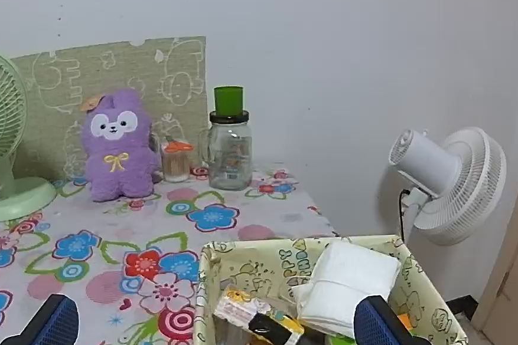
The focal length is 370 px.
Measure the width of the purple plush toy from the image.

12.6 cm

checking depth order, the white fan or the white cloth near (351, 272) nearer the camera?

The white cloth

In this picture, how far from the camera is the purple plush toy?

64.6 cm

